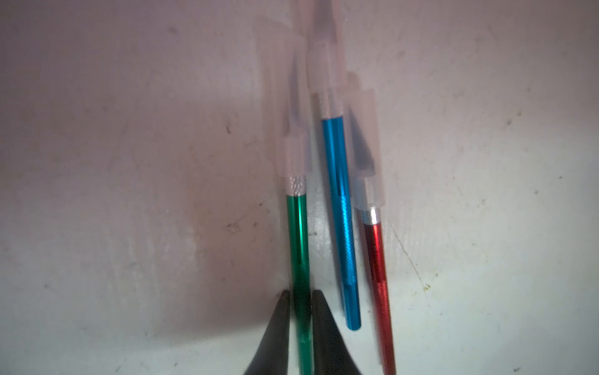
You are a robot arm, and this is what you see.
**Question:** Q: in the gripper's frame, how should the end effector translate to align with the translucent protective cap near (360, 122)?
**Answer:** Right: 2.3 cm and up: 7.2 cm

**Question:** How far ahead along the tool axis is the translucent protective cap near (360, 122) from the TCP?
**Answer:** About 1.7 cm

